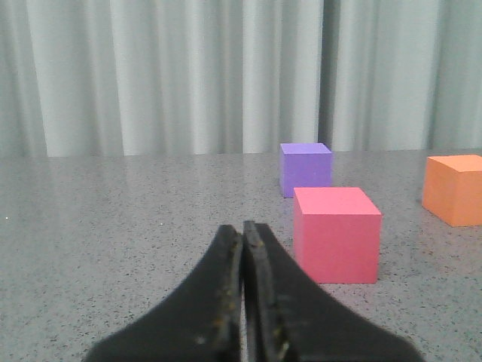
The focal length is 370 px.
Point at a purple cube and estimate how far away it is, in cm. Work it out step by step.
Location: (305, 162)
Edges: (279, 170), (330, 170)
Span in pixels = 330 - 279 = 51 px
Actual span ≈ 6.6 cm
Depth = focal length * actual span / span in pixels = 370 * 6.6 / 51 = 47.9 cm
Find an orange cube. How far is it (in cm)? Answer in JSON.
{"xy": [453, 186], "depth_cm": 39.1}
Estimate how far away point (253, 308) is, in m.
0.10
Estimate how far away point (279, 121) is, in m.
0.74
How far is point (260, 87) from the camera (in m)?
0.70
